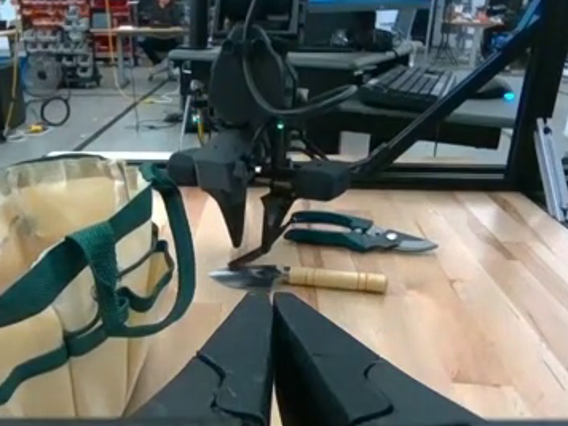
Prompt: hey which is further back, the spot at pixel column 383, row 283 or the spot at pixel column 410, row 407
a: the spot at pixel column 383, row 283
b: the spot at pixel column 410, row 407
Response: a

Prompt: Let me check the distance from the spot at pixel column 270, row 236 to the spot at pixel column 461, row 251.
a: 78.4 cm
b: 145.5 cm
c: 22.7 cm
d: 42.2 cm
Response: c

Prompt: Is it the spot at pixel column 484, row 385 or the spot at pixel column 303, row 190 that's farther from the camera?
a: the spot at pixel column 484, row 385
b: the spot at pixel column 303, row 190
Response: b

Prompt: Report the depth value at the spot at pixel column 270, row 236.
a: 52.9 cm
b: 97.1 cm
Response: a

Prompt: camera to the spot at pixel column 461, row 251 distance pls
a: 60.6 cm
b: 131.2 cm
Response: a

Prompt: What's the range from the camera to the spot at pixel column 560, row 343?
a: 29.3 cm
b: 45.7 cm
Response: b

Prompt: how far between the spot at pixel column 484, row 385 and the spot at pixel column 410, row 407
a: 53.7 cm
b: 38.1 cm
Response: b

